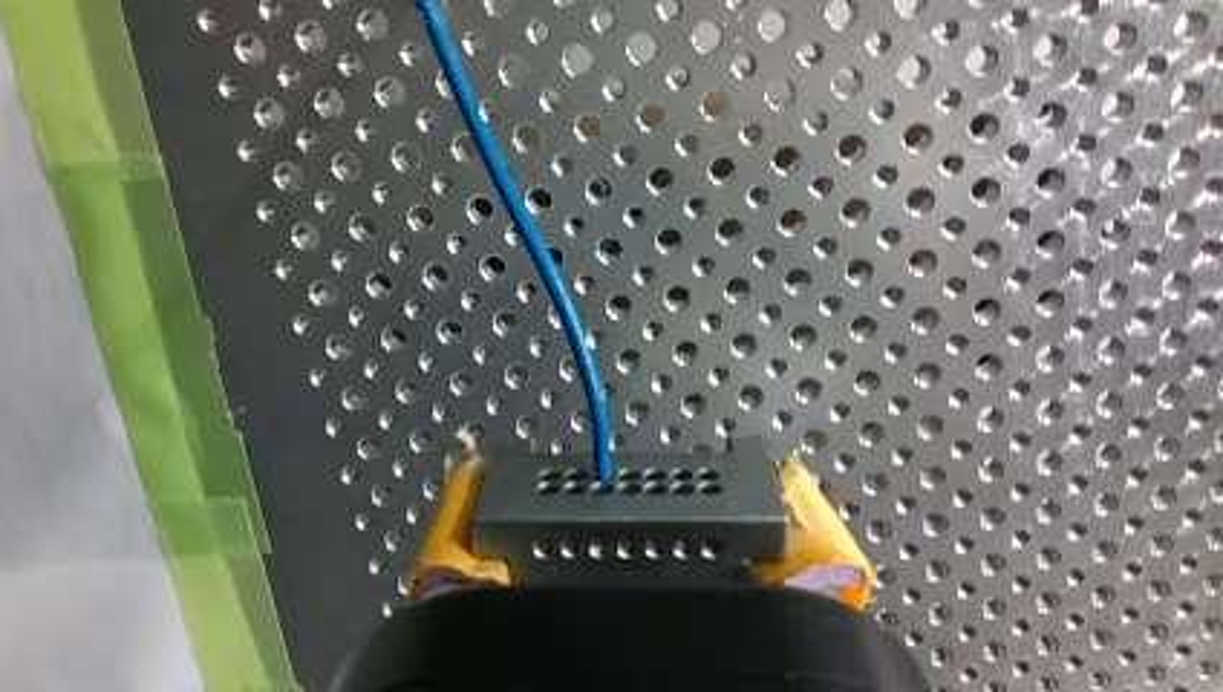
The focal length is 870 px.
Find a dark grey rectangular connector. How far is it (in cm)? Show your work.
Location: (685, 520)
Edges: (473, 525), (784, 508)
Size in pixels = √((784 - 473)² + (525 - 508)²) = 311 px
Physical size ≈ 4.3 cm
Depth = focal length × physical size / size in pixels = 870 × 4.3 / 311 = 12.0 cm
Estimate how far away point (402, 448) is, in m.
0.320
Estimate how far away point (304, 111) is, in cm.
27.8
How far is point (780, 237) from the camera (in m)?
0.285
